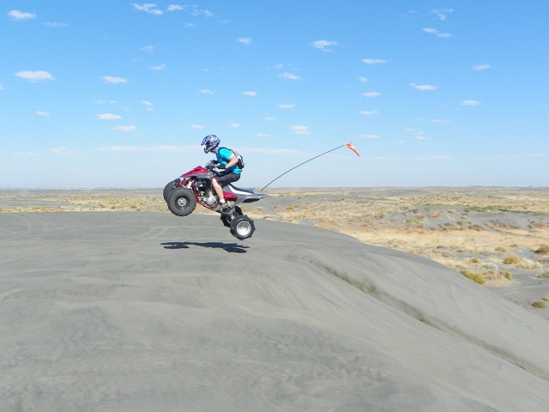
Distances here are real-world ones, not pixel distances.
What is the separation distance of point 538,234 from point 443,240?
11126 mm

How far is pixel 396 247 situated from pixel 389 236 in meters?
6.79

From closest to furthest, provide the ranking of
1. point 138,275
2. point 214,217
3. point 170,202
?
point 138,275 → point 170,202 → point 214,217

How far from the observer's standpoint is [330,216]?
50962mm

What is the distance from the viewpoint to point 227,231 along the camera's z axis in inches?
871

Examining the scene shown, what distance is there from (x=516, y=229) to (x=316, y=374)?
45.9 m

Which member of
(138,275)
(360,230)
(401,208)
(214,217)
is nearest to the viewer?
(138,275)

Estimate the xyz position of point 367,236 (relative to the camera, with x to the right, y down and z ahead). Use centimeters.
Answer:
(742, 244, 3859)

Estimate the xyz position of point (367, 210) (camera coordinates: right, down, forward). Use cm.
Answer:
(1025, 52, 5330)

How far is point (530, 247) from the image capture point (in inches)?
1349

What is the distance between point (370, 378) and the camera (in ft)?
15.4

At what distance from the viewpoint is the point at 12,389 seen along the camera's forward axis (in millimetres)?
3798

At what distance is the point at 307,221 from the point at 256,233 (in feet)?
79.9

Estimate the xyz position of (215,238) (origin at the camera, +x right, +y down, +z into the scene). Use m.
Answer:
(-2.45, 1.34, 19.89)

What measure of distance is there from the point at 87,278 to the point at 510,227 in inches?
1780

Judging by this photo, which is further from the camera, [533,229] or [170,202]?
[533,229]

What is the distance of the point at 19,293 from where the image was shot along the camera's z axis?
682cm

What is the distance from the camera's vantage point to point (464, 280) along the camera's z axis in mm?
15246

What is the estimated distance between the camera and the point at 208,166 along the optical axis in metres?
10.9

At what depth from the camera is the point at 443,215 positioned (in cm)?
4794

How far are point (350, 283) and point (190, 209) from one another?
13.6ft

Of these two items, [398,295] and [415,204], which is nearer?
[398,295]

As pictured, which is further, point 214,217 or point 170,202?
point 214,217
